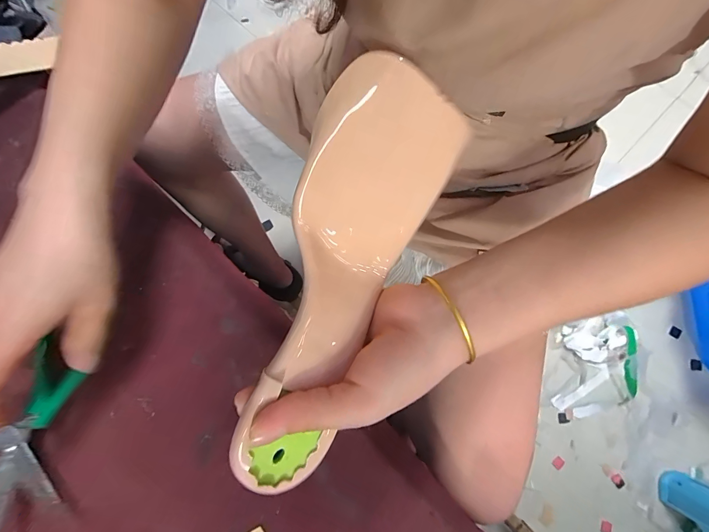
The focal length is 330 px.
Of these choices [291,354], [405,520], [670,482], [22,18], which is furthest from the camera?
[670,482]

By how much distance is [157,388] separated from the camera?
28.3cm

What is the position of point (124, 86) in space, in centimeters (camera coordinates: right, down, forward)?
(-15.9, -12.4, 23.0)

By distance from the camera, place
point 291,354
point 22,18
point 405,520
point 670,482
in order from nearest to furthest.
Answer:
point 291,354
point 405,520
point 22,18
point 670,482

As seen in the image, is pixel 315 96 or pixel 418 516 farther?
pixel 315 96

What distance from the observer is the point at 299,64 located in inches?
15.53

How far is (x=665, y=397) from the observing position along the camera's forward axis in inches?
35.69

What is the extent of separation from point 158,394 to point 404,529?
227 mm

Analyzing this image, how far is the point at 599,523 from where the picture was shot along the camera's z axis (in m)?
0.85

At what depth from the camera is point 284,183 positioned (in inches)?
18.61

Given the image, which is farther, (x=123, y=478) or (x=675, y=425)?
(x=675, y=425)

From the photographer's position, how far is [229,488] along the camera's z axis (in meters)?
0.27

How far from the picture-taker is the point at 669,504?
2.700 feet

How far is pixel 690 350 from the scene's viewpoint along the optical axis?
0.92 metres

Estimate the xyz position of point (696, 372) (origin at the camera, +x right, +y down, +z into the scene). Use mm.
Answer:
(929, 291, 906)

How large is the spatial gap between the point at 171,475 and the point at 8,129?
38.6 centimetres

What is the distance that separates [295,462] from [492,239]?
0.864ft

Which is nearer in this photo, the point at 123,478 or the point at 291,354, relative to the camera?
the point at 291,354

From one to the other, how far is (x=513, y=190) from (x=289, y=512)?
0.35 m

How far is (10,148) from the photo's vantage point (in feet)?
1.15

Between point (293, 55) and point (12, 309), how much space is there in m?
0.37

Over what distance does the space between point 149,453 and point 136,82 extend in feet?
0.95

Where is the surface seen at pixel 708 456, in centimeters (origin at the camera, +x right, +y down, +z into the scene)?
(91.4, 49.2, 86.1)
